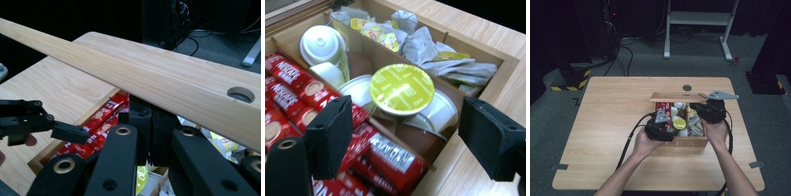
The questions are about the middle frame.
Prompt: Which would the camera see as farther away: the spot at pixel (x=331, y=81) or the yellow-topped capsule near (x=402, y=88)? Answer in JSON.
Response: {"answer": "spot at pixel (x=331, y=81)"}

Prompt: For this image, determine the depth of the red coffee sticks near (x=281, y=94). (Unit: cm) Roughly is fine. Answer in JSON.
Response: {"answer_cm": 15}

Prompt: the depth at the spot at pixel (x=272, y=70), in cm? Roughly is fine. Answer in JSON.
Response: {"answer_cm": 16}

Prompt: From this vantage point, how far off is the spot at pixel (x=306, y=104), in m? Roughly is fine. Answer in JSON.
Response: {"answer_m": 0.14}

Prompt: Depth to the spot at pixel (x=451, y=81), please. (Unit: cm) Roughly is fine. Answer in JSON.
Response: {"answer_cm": 17}

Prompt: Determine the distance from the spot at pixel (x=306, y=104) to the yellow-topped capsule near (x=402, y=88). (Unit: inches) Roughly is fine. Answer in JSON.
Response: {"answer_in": 3}

